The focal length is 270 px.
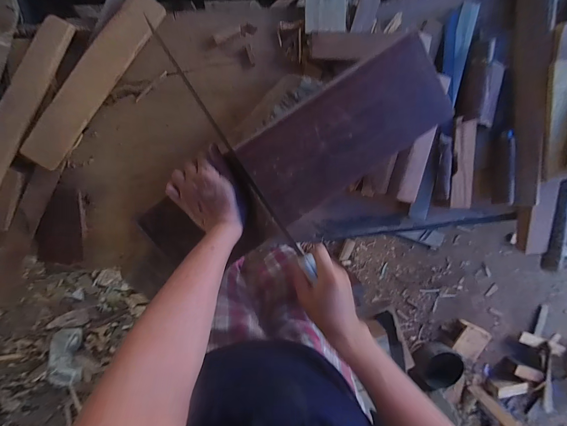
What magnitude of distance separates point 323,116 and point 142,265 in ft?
1.170

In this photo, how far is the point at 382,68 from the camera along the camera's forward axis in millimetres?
388

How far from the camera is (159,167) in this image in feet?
1.599

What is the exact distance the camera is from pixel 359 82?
0.388m

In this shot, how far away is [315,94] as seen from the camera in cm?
39.8

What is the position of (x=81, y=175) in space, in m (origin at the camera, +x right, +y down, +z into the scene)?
(-0.349, -0.065, 0.463)

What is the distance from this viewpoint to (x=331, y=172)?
410 mm

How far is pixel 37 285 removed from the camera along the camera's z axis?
116.8 centimetres

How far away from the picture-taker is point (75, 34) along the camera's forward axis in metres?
0.420

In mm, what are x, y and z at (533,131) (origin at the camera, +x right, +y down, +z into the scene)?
(456, -149, 488)

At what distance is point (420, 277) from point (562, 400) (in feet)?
3.603

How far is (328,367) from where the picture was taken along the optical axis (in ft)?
1.260

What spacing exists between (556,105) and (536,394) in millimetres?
1721

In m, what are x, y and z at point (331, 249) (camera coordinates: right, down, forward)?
(0.221, 0.165, 1.224)

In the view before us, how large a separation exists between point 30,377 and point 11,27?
1.520 metres

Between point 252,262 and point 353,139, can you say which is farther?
point 252,262

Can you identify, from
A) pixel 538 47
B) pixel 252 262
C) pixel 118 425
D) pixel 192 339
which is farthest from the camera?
pixel 252 262

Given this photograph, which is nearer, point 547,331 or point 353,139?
point 353,139

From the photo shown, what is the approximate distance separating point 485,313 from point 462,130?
51.59 inches

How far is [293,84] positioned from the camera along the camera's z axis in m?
0.403

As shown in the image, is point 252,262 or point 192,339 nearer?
point 192,339

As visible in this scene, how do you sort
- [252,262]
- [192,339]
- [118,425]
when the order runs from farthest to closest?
[252,262] → [192,339] → [118,425]

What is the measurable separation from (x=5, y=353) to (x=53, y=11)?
1.458 m
